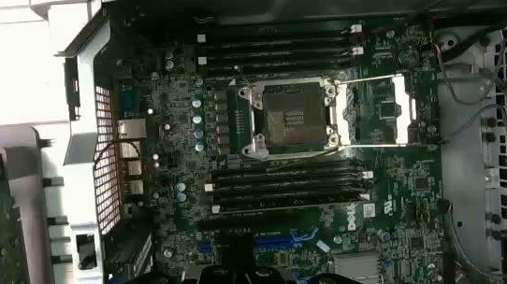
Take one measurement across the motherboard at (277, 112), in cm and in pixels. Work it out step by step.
True size ~ 23.6 cm
Endpoints: (274, 25), (283, 270)
Size in the image = sqrt((283 - 274)**2 + (270 - 25)**2) = 245 px
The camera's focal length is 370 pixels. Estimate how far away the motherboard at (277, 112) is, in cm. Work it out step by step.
Distance = focal length * true size / size in the image = 370 * 23.6 / 245 = 35.6 cm
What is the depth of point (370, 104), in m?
0.355
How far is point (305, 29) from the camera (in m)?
0.350
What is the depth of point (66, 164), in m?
0.202
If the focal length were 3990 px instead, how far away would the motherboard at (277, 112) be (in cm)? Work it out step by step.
Distance = focal length * true size / size in the image = 3990 * 23.6 / 245 = 384.3 cm
